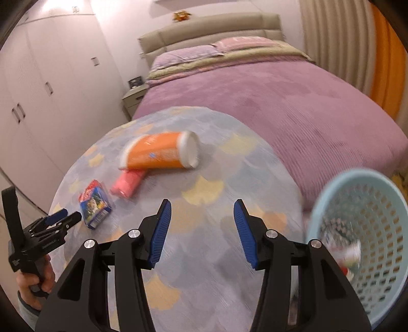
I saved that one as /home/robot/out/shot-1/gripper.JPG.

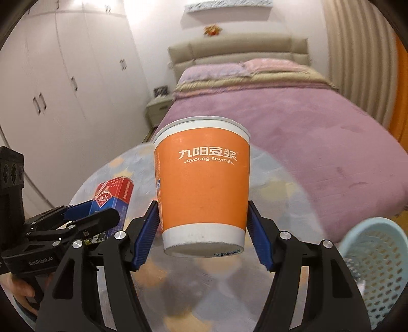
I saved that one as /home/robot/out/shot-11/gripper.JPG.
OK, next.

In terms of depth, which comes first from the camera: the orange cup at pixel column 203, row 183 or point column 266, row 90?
The orange cup at pixel column 203, row 183
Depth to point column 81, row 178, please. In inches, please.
Approx. 37.6 inches
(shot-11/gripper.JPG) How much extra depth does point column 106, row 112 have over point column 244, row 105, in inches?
Approx. 10.2 inches
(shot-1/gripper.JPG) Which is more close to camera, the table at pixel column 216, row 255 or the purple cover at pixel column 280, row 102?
The table
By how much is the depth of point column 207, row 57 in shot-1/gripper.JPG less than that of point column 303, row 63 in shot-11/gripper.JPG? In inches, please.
9.5 inches
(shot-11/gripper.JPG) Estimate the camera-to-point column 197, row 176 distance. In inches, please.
Approx. 3.7 inches
